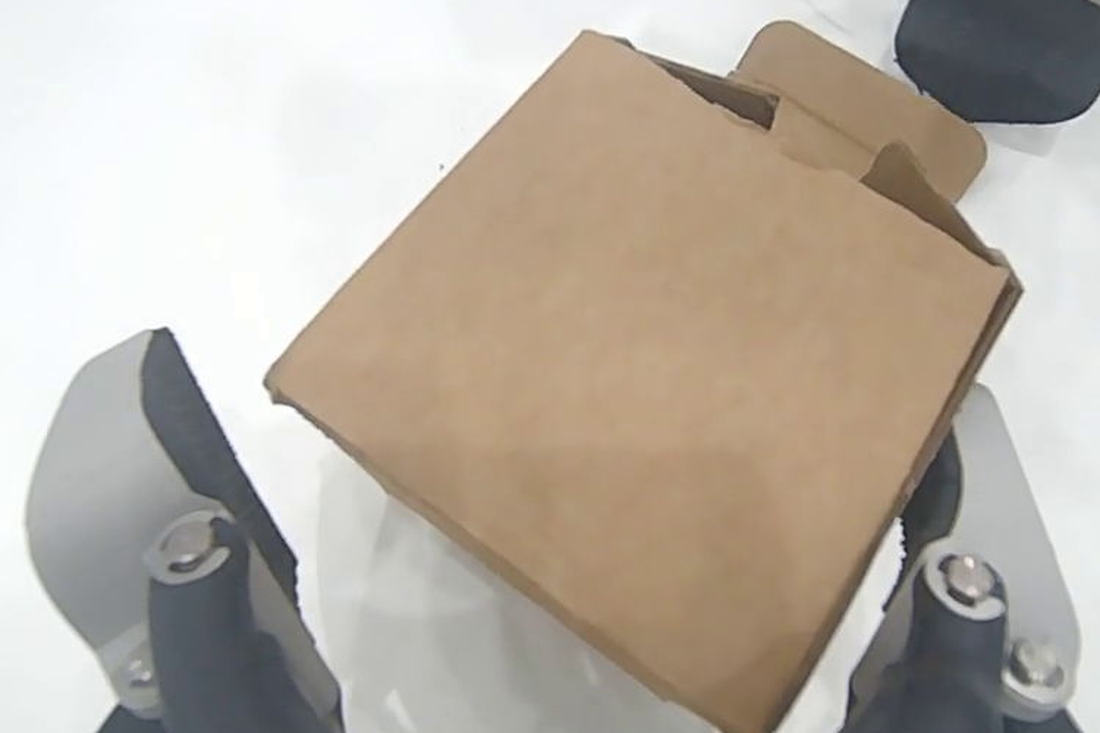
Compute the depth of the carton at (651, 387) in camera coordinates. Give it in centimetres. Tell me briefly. Maybe 9.8 centimeters.
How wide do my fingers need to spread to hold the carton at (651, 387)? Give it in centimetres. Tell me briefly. About 8.2 centimeters across.
